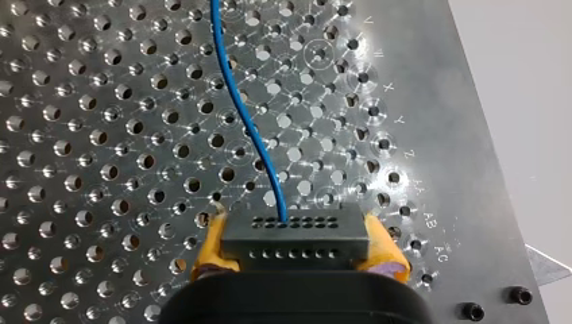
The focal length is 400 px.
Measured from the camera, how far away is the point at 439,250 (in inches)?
9.18

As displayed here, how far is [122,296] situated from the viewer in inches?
8.73

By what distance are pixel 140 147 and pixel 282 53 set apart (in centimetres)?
9.5

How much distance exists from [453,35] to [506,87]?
45 millimetres

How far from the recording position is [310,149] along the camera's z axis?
230 millimetres

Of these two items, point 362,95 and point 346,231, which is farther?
point 362,95

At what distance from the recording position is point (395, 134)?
0.234 m

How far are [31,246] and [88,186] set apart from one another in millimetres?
43

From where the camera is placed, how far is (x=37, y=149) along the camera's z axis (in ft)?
0.726

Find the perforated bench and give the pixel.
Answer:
[101,135]

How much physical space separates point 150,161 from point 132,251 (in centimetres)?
5.0

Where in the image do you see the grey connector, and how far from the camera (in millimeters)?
[294, 236], 101 millimeters

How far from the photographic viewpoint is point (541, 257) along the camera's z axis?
0.824 ft

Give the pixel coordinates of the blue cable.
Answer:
(247, 120)

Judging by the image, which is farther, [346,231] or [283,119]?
[283,119]

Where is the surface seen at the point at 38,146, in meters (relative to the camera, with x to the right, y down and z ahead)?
(-0.135, -0.015, 0.221)

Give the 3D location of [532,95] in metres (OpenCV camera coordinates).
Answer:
(0.147, -0.047, 0.245)

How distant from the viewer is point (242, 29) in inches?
9.04

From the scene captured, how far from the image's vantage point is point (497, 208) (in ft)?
0.774
